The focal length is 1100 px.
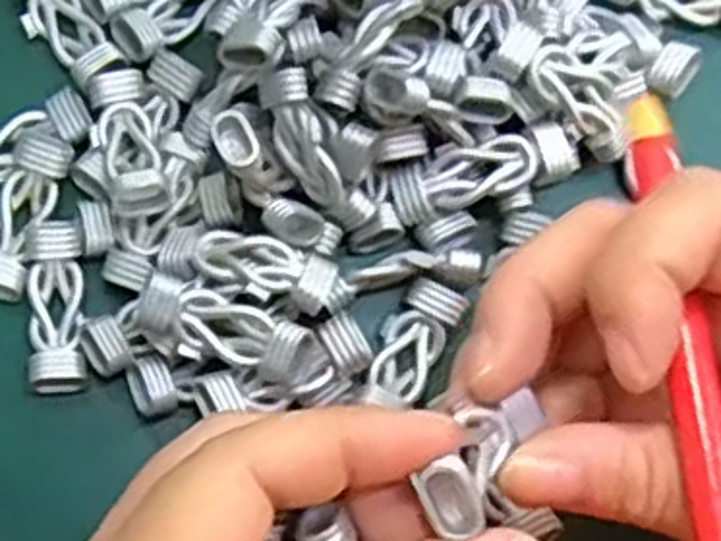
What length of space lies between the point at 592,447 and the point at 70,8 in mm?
189

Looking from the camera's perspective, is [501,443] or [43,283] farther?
[43,283]

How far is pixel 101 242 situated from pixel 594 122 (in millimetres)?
134

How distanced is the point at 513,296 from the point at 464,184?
0.074m

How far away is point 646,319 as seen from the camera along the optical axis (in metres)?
0.214

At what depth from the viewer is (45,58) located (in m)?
0.308

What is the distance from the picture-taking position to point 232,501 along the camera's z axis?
0.600 feet

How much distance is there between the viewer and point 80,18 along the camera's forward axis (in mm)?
309

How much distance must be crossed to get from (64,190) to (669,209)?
15.9 cm

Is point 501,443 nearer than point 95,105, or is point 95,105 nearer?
point 501,443

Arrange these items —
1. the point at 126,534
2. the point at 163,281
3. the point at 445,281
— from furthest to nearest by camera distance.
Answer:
the point at 445,281 > the point at 163,281 > the point at 126,534

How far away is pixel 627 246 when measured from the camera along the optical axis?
0.704 feet

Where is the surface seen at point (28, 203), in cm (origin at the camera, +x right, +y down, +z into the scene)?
(-9.1, -1.9, 29.3)

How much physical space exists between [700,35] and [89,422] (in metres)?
0.202

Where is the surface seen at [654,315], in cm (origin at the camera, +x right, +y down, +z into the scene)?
(5.4, 0.9, 21.4)

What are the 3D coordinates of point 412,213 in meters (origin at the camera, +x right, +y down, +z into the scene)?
(0.013, -0.015, 0.297)

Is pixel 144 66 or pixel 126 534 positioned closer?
pixel 126 534

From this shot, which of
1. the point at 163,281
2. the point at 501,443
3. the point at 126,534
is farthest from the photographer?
the point at 163,281

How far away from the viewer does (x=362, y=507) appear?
0.208m

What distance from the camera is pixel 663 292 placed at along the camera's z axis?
21.4 centimetres

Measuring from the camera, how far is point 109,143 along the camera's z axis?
0.293 meters

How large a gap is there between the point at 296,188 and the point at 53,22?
86mm

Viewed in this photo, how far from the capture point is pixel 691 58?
0.319 m
